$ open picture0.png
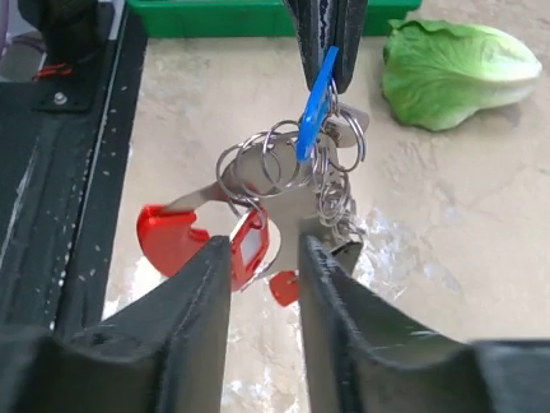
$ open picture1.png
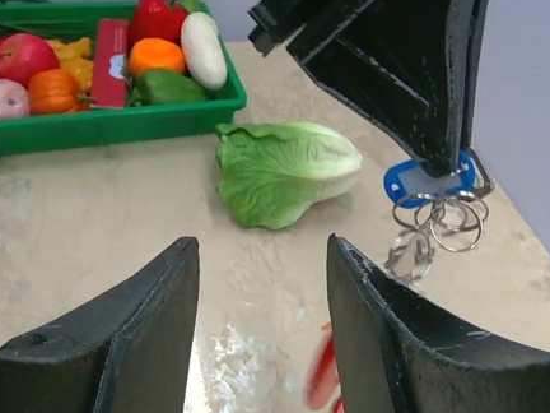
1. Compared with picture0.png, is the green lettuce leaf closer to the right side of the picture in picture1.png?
no
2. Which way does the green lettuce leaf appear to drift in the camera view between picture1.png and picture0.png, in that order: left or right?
right
